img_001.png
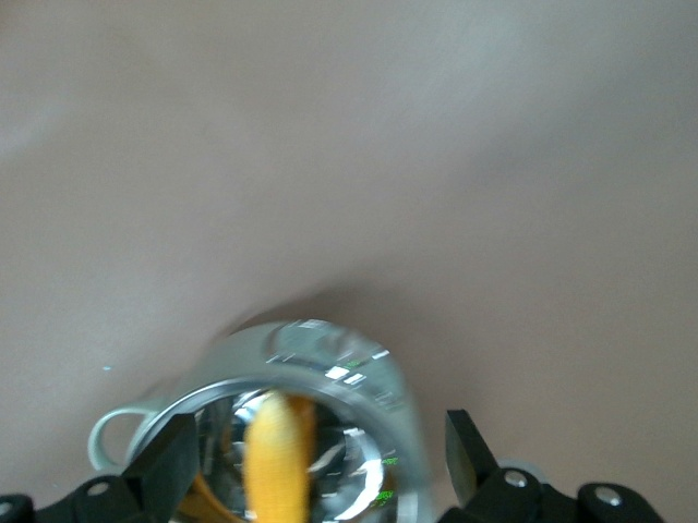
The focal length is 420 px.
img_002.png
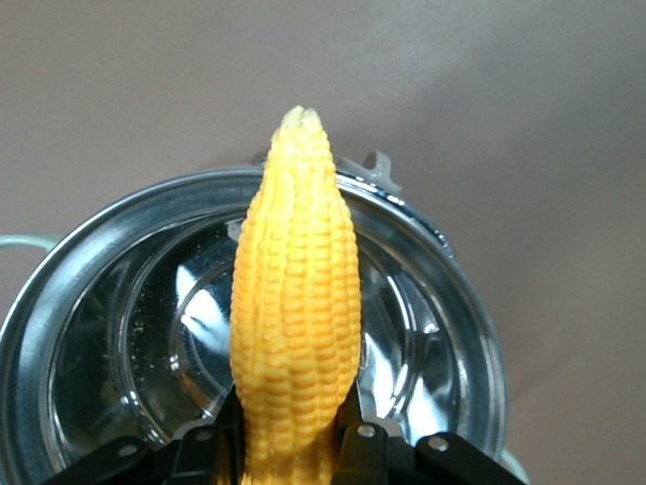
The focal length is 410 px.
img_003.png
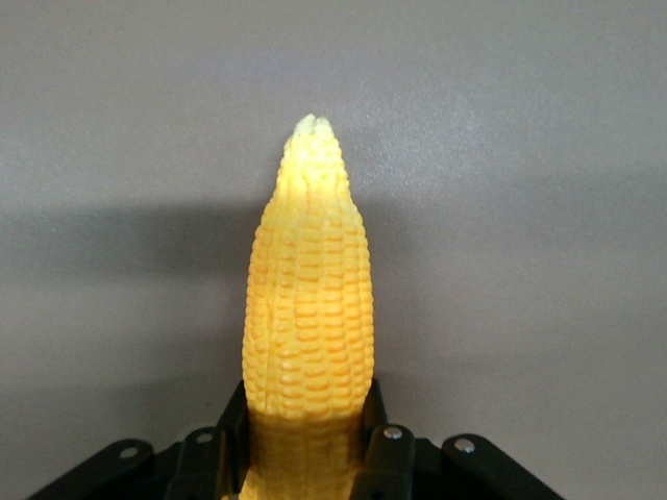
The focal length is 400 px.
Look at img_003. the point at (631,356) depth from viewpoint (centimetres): 15.9
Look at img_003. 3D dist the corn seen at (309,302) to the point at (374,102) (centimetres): 7.4
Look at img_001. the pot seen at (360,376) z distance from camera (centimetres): 31.3
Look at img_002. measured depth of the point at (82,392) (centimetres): 18.7
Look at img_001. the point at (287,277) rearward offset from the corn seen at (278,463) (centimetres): 11.1
